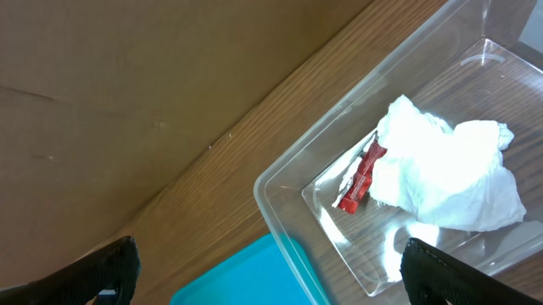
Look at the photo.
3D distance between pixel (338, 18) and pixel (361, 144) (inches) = 7
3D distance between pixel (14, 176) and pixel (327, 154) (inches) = 16
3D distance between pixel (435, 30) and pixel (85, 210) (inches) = 24
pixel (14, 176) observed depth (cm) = 37
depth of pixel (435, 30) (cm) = 26
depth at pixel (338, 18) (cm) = 39
